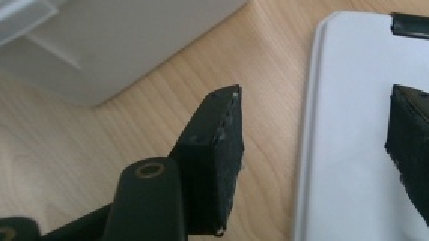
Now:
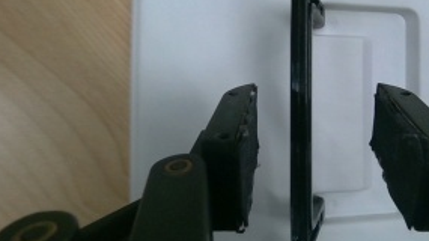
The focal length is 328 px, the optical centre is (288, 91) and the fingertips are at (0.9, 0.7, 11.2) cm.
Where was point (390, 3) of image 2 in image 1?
out of view
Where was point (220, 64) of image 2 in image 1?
[370, 133]
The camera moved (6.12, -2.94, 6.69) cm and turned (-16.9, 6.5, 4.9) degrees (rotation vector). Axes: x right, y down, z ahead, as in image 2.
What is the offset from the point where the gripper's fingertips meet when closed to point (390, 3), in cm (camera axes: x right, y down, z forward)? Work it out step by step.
Same point in image 1: out of view, so can't triangulate
Depth ≈ 17.2 cm
Right of the camera = (x − centre x) × depth / focal length = (390 − 288) × 17.2 / 328 = 5.3 cm
Down from the camera = (y − centre y) × depth / focal length = (3 − 91) × 17.2 / 328 = -4.6 cm
From the fingertips = (right, down, depth) − fingertips = (5.3, -4.6, 17.2) − (0.9, 0.7, 11.2) = (4.4, -5.3, 6.0) cm
Between the fingers? no
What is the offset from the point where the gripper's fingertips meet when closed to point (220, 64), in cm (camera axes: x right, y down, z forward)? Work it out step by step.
Same point in image 1: (370, 133)
Lens distortion: small
Corrected for the turn = (370, 133) rotated by (16.9, -6.5, -4.9) degrees = (331, 30)
Shift in x = 331 − 220 = 111 px
Pixels from centre = 331 − 288 = 43 px
Depth = (focal length × move right − pixels from centre × move ahead) / shift = (328 × 6.12 − 43 × 6.69) / 111 = (2007.36 − 287.67) / 111 = 1719.69 / 111 = 15.5 cm
Right of the camera = (x − centre x) × depth / focal length = (220 − 288) × 15.5 / 328 = -3.2 cm
Down from the camera = (y − centre y) × depth / focal length = (64 − 91) × 15.5 / 328 = -1.3 cm
From the fingertips = (right, down, depth) − fingertips = (-3.2, -1.3, 15.5) − (0.9, 0.7, 11.2) = (-4.1, -2.0, 4.3) cm
Between the fingers? no
